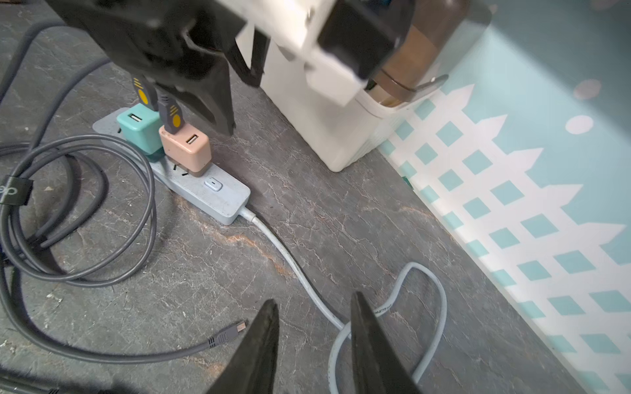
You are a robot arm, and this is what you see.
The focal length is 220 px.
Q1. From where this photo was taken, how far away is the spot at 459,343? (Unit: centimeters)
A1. 29 cm

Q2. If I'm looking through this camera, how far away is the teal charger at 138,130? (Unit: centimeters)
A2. 20 cm

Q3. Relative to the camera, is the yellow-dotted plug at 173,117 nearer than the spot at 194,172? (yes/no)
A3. yes

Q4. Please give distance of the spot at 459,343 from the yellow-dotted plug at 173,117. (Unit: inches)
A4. 16 in

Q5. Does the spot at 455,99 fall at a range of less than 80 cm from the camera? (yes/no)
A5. yes

